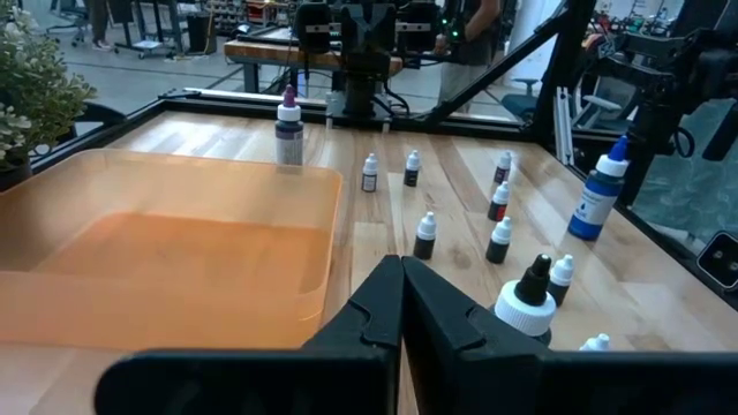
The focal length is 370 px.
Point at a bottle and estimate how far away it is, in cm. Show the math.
Location: (603, 186)
Opposite edges: (580, 237), (626, 136)
Apparent size = √((626 - 580)² + (237 - 136)²) = 111 px
Actual size ≈ 12.0 cm
Distance = focal length × actual size / apparent size = 370 × 12.0 / 111 = 40.0 cm
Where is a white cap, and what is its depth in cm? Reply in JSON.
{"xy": [528, 317], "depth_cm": 17.7}
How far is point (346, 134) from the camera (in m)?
0.62
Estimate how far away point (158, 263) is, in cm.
30.8
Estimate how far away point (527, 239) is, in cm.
39.1
